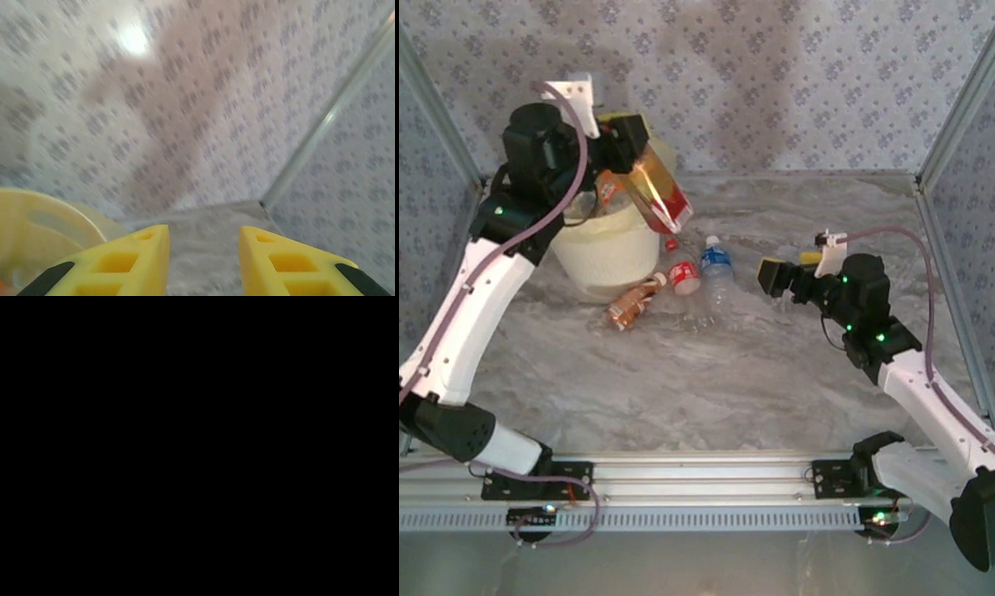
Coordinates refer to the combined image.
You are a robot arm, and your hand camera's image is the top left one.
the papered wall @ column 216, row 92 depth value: 52.9 cm
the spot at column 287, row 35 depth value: 51.6 cm
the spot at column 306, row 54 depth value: 57.7 cm
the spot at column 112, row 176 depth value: 54.7 cm
